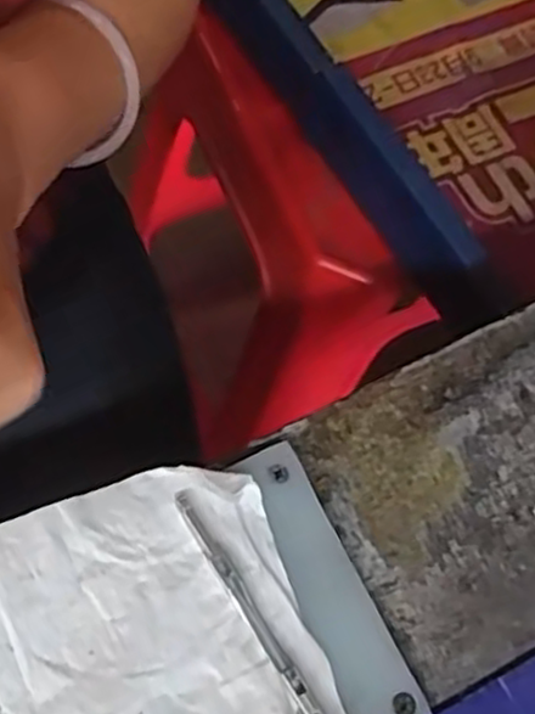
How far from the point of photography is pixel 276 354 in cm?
60.2

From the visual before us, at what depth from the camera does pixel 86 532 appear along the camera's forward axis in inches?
9.75

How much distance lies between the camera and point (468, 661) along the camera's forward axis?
266 mm

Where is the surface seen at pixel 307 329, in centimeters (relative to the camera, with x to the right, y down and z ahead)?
(2.4, -1.7, 56.8)

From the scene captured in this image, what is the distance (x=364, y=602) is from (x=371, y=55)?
0.44 m

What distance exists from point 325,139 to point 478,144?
106 mm

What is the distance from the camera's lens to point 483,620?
27.2 cm

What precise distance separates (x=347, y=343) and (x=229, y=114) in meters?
0.17

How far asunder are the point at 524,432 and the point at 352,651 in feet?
0.33

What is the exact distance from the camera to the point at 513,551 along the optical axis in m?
0.28

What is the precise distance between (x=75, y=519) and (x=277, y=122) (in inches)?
15.11

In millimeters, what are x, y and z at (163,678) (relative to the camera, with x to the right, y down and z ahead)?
(-30, 94, 235)

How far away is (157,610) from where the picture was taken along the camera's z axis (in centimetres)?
24.3

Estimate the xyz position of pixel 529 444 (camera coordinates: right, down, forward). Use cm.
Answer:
(8.8, 3.1, 30.0)

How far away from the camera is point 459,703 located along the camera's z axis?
10.18 inches

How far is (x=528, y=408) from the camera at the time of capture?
0.31 meters

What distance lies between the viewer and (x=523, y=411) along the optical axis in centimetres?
30.6

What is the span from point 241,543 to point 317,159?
1.147 feet
